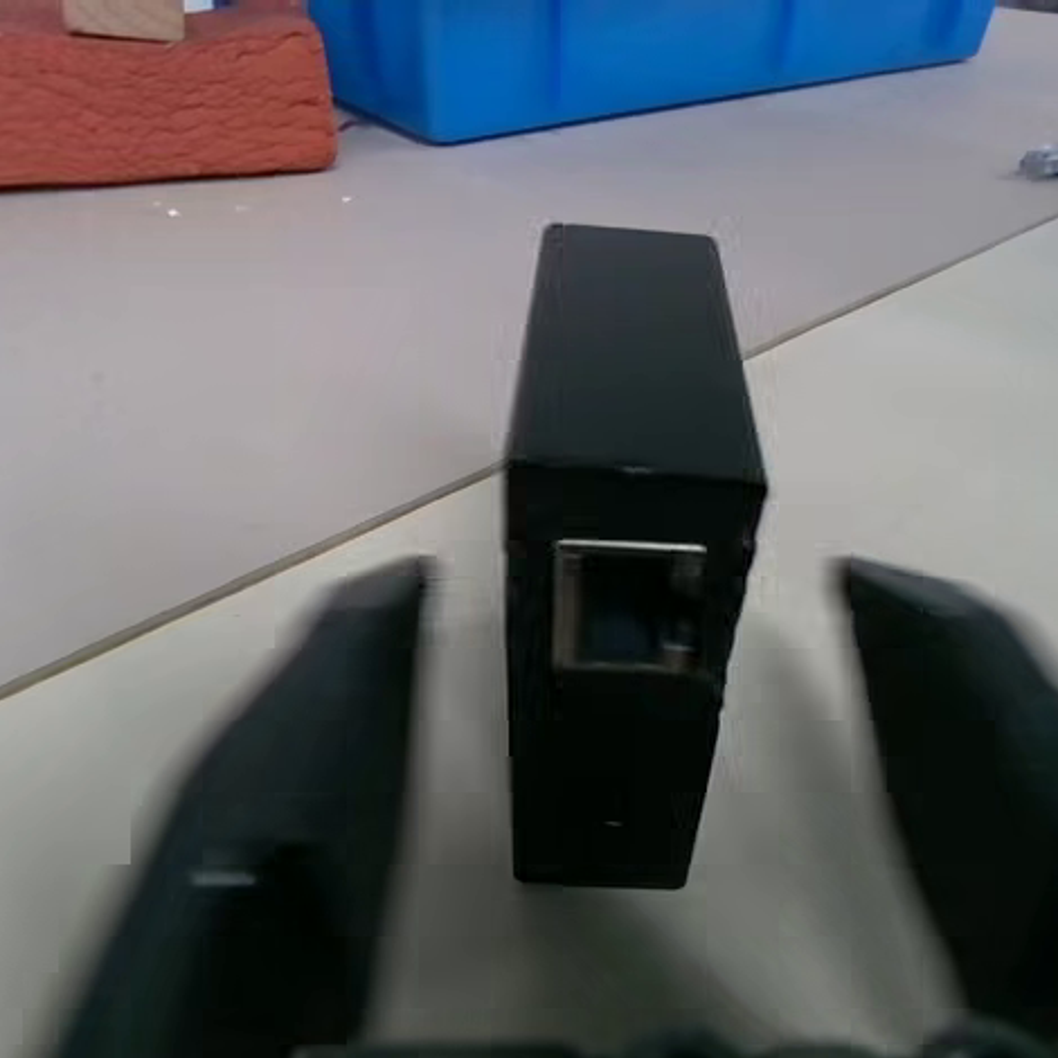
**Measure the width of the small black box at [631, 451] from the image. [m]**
I'd say 0.020 m.

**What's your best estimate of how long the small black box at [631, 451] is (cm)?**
Roughly 7.5 cm at its longest.

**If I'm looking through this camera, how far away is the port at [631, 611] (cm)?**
Its depth is about 7.9 cm.

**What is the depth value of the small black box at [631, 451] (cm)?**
7.1 cm.

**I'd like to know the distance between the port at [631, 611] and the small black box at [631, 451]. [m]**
0.016 m

